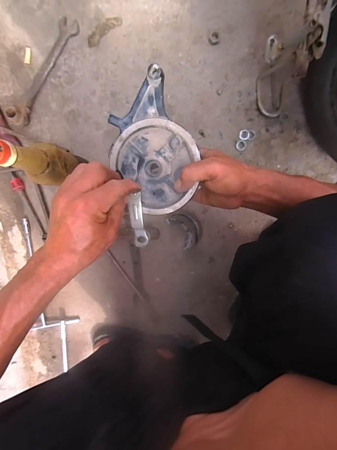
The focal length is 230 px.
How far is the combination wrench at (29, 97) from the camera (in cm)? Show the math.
Opposite edges: (73, 20), (16, 125)
Real size across the view ≈ 27.7 cm
Size in pixels = sqrt((73 - 16)^2 + (125 - 20)^2) = 119 px
Depth = focal length * real size / size in pixels = 230 * 27.7 / 119 = 53.5 cm
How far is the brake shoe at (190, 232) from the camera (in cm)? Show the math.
Opposite edges: (174, 213), (195, 245)
Real size across the view ≈ 9.4 cm
Size in pixels = sqrt((195 - 174)^2 + (245 - 213)^2) = 38 px
Depth = focal length * real size / size in pixels = 230 * 9.4 / 38 = 56.9 cm
